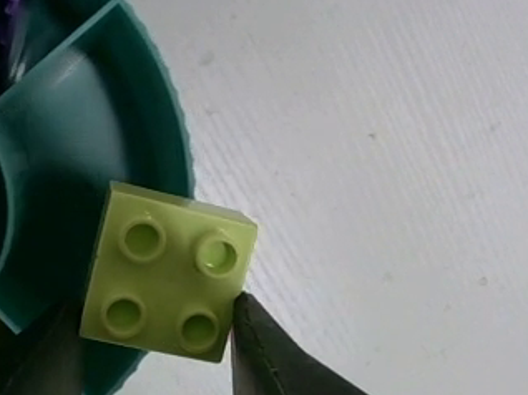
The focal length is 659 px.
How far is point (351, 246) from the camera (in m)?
0.28
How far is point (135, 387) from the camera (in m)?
0.27
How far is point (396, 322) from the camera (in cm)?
28.9
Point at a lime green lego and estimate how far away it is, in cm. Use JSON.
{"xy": [165, 269], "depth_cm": 13.5}
